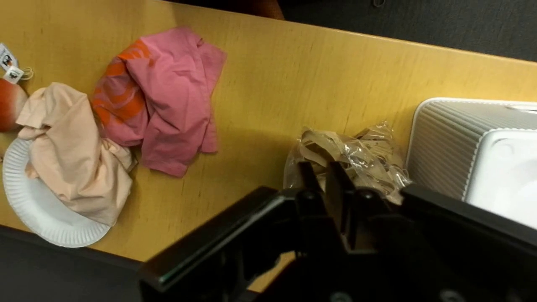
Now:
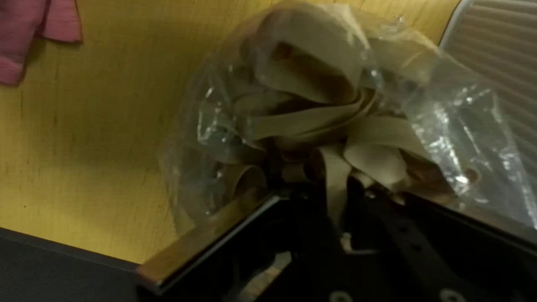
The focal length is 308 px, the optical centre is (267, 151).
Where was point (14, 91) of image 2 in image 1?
[180, 180]
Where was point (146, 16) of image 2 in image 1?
[251, 135]
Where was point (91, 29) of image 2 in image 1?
[223, 145]
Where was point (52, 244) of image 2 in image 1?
hidden
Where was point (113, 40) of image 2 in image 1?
[234, 149]
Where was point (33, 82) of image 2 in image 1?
[190, 174]
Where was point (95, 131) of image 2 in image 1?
[221, 199]
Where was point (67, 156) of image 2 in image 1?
[204, 215]
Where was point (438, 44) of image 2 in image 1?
[410, 132]
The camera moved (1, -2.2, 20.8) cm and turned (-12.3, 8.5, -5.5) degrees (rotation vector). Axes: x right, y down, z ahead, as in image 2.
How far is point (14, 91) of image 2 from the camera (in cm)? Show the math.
Same point in image 1: (180, 180)
Lens distortion: small
Corrected for the turn = (180, 180) rotated by (12.3, -8.5, 5.5) degrees = (128, 102)
Parallax in x = 128 - 14 = 114 px
Pixels from centre = 128 - 267 = -139 px
Depth = (focal length * move right - pixels from centre * move ahead) / parallax = (308 * 1 - (-139) * 20.8) / 114 = (308 - (-2891.2)) / 114 = 3199.2 / 114 = 28.1 cm
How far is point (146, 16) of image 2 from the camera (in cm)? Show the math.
Same point in image 1: (251, 135)
Lens distortion: small
Corrected for the turn = (251, 135) rotated by (12.3, -8.5, 5.5) degrees = (208, 62)
Parallax in x = 208 - 146 = 62 px
Pixels from centre = 208 - 267 = -59 px
Depth = (focal length * move right - pixels from centre * move ahead) / parallax = (308 * 1 - (-59) * 20.8) / 62 = (308 - (-1227.2)) / 62 = 1535.2 / 62 = 24.8 cm
